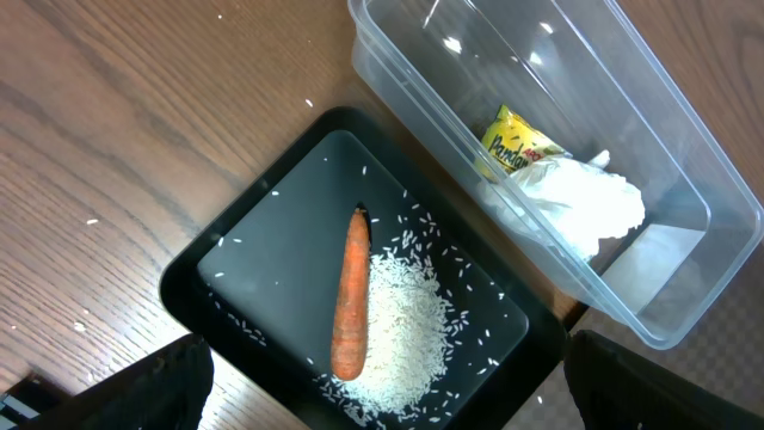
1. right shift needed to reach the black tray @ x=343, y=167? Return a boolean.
False
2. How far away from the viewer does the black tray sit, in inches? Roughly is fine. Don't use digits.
Twelve inches.
